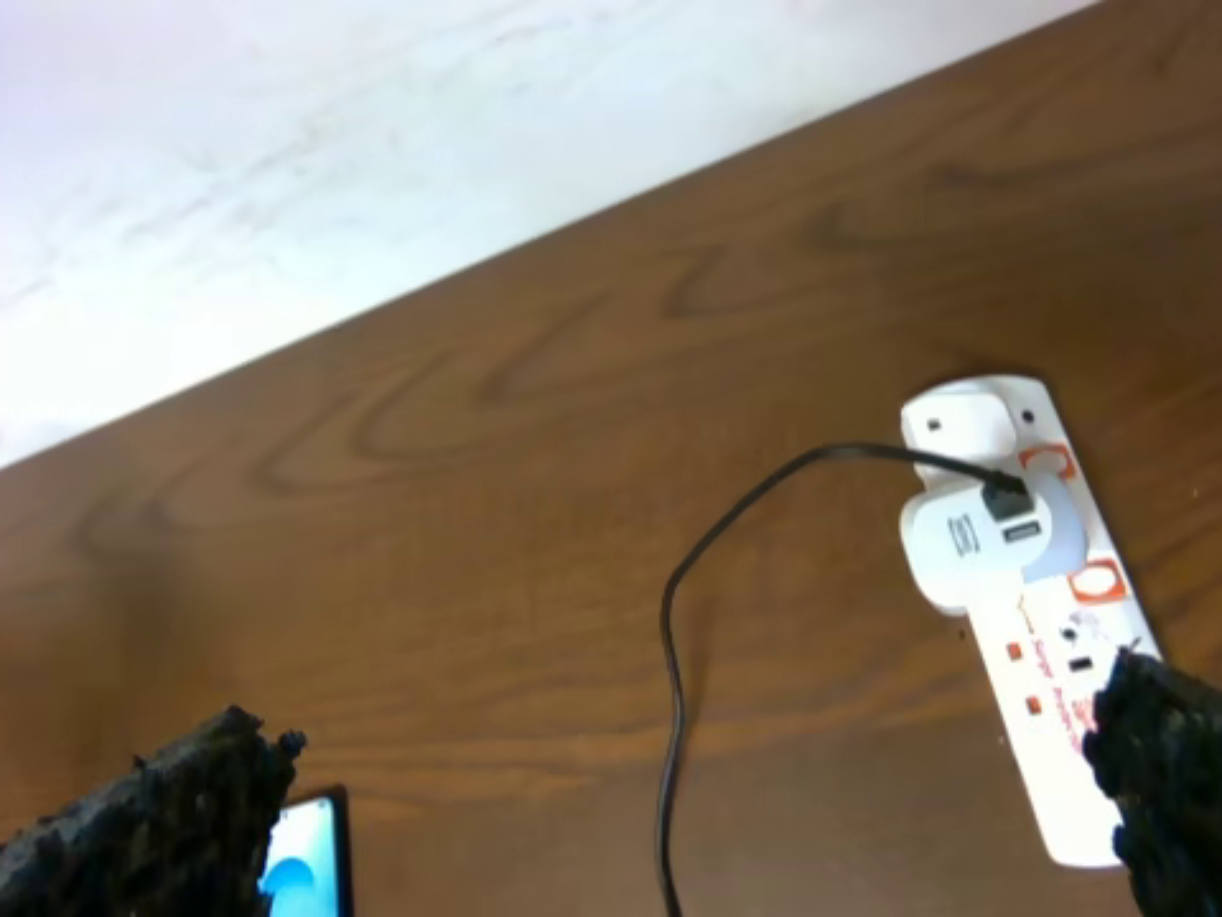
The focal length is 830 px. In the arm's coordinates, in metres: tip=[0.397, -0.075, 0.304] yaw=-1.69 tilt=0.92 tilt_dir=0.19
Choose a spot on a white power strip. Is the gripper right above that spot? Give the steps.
White power strip: pixel (1024, 571)
Spot straight below the gripper: (927, 816)
Error right in the image ≈ 0.054 m
Error up in the image ≈ 0.087 m
Image right, in the arm's axes = (cos(yaw), sin(yaw)) = (cos(-1.69), sin(-1.69)) = (-0.119, -0.993)
Image up, in the arm's axes = (-sin(yaw), cos(yaw)) = (0.993, -0.119)
Move = error right × image right + error up × image up = 0.054 × (-0.119, -0.993) + 0.087 × (0.993, -0.119) = (0.080, -0.064) m
New position = tip + move = (0.397, -0.075) + (0.080, -0.064) = (0.477, -0.139) m
Distance to move = √(0.080² + (-0.064)²) = 0.102 m
Lined up (within 0.02 m)? 0.102 ≥ 0.02, so no
